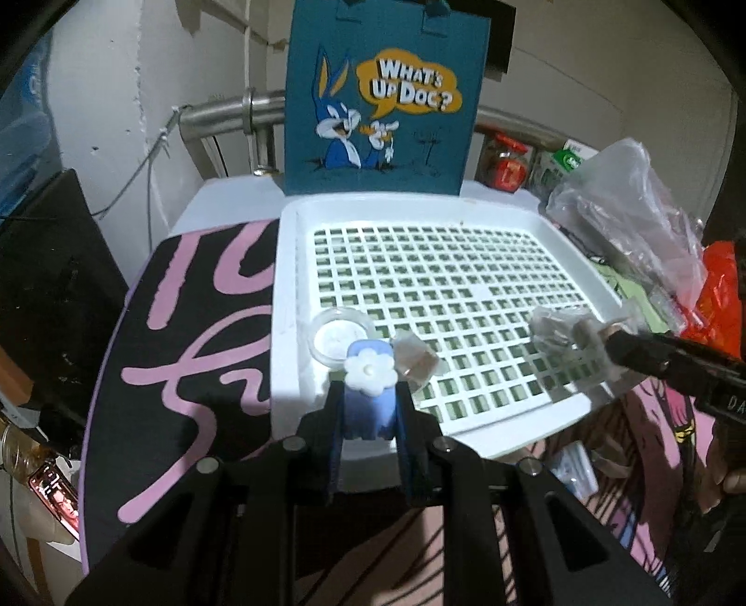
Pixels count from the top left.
> Regarding the picture, is the blue cartoon bag at (384, 85) down or up from the white slotted tray at (457, 272)?
Up.
> Compared with 2 in, is the white flower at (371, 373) narrower?
Yes.
> Tell me whether the blue cartoon bag at (384, 85) has to head closer to the camera or farther from the camera to reach the white flower.
Closer.
